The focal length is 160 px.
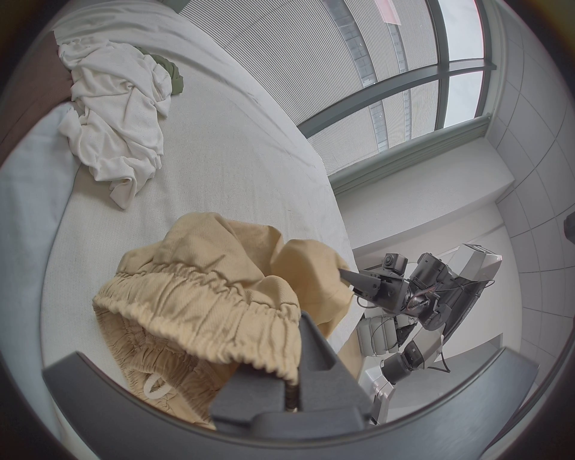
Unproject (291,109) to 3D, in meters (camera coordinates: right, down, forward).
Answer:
(0.041, -1.027, 1.117)

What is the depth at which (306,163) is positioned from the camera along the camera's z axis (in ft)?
2.694

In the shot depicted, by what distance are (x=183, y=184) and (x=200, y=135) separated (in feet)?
0.409

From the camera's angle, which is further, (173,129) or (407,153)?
(407,153)

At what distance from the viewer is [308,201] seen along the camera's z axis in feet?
2.009

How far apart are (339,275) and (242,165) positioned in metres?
0.296

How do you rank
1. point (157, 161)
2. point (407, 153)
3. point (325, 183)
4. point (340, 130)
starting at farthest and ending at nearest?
1. point (407, 153)
2. point (340, 130)
3. point (325, 183)
4. point (157, 161)

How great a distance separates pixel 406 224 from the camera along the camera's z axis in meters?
1.631

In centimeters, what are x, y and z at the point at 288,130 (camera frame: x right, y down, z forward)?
(0.7, -56.9, 79.4)

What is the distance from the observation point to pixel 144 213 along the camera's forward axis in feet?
0.451

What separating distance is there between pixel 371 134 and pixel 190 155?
1.746 metres

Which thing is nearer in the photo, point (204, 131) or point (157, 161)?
point (157, 161)

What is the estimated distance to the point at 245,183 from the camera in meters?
0.316

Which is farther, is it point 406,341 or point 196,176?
point 406,341

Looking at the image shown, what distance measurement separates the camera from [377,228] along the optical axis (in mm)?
1816

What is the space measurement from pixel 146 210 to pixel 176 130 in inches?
6.23

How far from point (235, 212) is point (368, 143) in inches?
70.01

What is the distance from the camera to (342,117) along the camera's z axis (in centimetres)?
112.2

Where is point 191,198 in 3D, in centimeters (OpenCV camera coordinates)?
(-13.7, -4.6, 19.9)

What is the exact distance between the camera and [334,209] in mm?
1032

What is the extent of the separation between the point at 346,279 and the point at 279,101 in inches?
54.31

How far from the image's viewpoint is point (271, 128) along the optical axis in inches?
21.96

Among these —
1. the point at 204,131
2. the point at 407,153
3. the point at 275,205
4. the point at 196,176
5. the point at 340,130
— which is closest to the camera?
the point at 196,176
